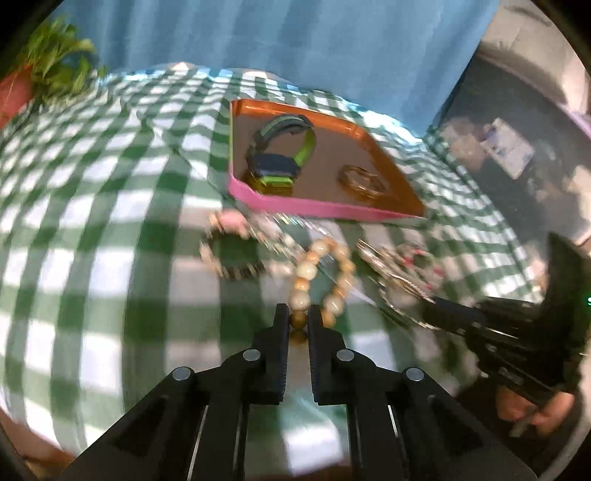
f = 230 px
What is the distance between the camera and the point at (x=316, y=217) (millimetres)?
about 204 millimetres
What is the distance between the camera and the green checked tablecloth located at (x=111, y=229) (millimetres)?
about 124 millimetres
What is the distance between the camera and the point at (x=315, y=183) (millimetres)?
about 245 millimetres
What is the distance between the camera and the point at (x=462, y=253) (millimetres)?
about 260 millimetres
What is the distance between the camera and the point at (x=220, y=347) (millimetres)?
about 112 millimetres
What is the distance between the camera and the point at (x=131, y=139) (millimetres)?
about 194 millimetres
